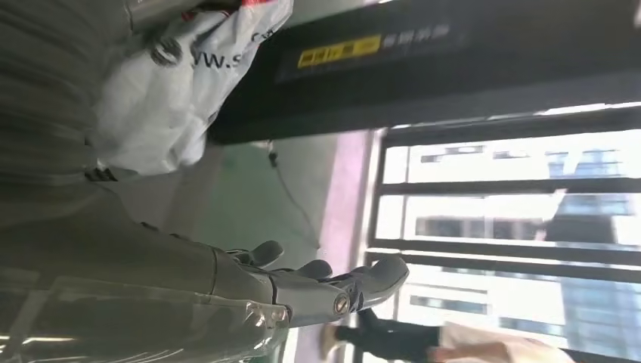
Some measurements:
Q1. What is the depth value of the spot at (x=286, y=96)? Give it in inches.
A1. 14.3 in

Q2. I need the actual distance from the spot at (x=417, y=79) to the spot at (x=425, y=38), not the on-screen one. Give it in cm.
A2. 4.9 cm

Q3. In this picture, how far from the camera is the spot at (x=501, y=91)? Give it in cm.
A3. 25.9 cm

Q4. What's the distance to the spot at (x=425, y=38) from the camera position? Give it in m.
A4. 0.311 m

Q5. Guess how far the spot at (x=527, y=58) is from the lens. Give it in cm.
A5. 25.6 cm

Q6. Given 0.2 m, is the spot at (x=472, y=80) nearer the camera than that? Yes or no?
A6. no

